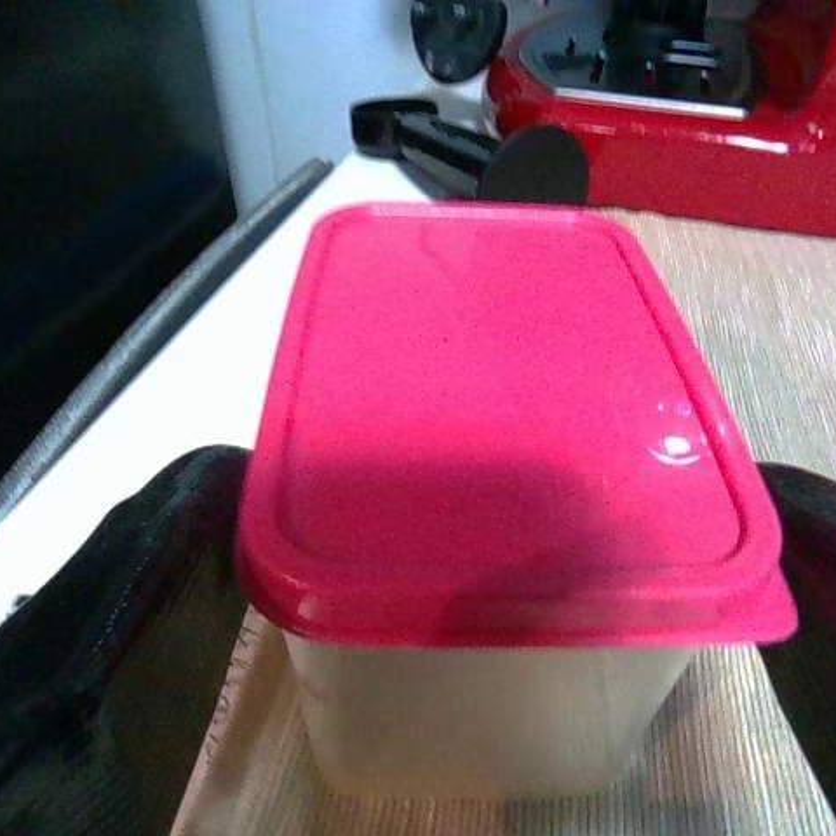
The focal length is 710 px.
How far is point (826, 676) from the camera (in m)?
0.08
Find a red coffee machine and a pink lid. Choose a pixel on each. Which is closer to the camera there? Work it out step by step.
Red coffee machine: at (828, 117), depth: about 26.0 cm
Pink lid: at (502, 453), depth: about 8.7 cm
Compare the depths: 8.7 < 26.0
Closer: pink lid
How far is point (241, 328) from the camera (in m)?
0.23
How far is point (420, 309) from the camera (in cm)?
10.9
